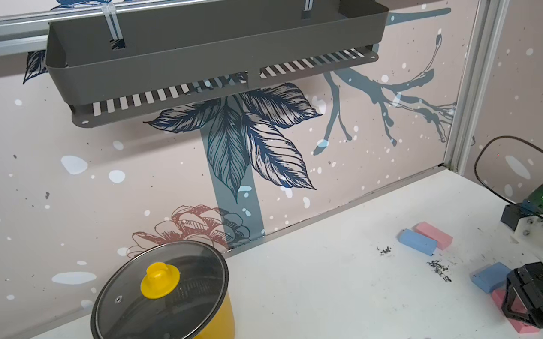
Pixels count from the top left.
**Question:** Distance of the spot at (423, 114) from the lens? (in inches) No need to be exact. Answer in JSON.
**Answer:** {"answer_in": 28}

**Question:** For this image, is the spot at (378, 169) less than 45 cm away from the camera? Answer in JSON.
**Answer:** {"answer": false}

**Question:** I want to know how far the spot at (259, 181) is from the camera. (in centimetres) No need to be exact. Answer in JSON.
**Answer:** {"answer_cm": 60}

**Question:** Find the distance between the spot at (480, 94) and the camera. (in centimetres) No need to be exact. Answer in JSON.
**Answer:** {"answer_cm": 71}

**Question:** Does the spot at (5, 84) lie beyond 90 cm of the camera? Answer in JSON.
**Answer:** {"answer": false}

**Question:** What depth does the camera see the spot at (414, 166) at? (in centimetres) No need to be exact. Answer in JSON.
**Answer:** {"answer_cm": 78}

